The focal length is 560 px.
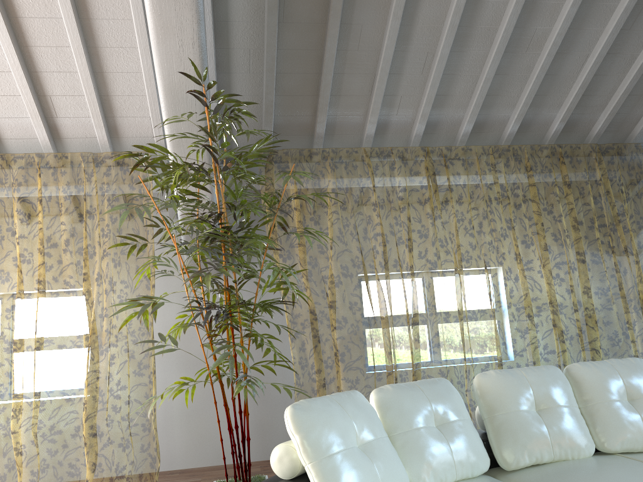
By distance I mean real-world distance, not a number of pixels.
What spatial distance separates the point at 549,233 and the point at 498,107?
5.89 meters

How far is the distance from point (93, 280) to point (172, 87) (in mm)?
8742

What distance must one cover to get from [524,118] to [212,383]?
3.52 m

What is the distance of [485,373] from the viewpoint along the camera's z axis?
2615 mm

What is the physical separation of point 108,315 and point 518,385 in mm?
9792

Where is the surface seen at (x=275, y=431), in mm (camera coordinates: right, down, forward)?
(-413, 1705, 4981)

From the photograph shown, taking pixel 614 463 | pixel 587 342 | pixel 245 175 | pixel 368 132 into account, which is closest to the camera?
pixel 614 463

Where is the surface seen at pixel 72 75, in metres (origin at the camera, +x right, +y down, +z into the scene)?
(-1.76, -1.17, 3.93)

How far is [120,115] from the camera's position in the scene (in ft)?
14.0

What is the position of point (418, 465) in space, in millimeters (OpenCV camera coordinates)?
(385, 890, 2208)

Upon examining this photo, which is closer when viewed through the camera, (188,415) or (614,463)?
(614,463)

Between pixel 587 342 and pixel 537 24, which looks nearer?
pixel 537 24

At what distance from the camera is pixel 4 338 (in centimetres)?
1121

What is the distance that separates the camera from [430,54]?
4184mm

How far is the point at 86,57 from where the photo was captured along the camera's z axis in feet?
12.3

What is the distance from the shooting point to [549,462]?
243cm

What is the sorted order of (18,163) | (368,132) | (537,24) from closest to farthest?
(537,24), (368,132), (18,163)

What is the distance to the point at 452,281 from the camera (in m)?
10.1

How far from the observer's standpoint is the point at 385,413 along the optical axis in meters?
2.32

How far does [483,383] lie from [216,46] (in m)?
2.83

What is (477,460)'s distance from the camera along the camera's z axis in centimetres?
234

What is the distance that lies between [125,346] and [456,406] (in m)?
9.58

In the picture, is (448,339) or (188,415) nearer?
(188,415)
